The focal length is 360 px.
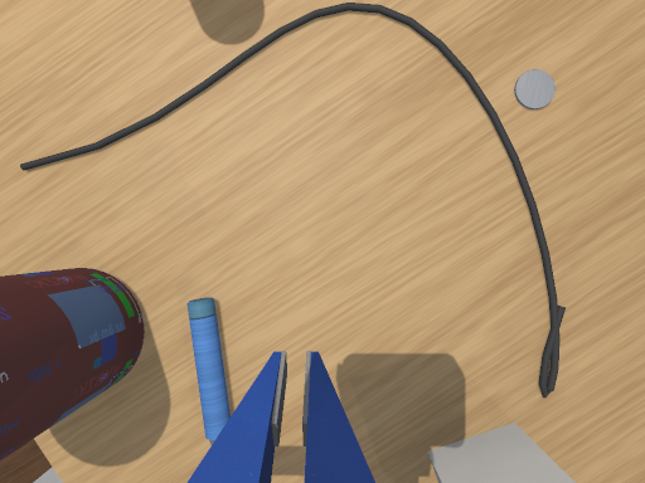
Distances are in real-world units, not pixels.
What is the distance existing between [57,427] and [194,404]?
0.09 m

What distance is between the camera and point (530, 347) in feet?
0.69

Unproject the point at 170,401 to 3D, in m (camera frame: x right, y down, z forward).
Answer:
(-0.091, 0.096, 0.215)

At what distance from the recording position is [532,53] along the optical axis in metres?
0.21

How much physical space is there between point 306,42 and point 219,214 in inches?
4.50

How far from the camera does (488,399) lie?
21.1 cm

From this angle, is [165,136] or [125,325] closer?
[125,325]

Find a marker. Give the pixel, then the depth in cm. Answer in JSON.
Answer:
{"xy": [209, 366], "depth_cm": 20.0}

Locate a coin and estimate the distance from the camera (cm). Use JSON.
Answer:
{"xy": [534, 89], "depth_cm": 20.8}

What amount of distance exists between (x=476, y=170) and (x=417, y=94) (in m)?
0.06

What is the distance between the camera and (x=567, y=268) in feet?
0.69

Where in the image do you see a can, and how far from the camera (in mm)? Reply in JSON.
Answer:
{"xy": [61, 346], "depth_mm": 147}

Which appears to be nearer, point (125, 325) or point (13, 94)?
point (125, 325)

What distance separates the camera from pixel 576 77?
20.9 cm

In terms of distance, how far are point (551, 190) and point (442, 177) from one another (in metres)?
0.06

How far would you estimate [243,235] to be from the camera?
0.701 feet

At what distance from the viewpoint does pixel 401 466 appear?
0.696ft

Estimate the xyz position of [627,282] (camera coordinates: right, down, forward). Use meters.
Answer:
(0.178, 0.024, 0.209)

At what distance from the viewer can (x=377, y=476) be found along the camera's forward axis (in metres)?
0.21
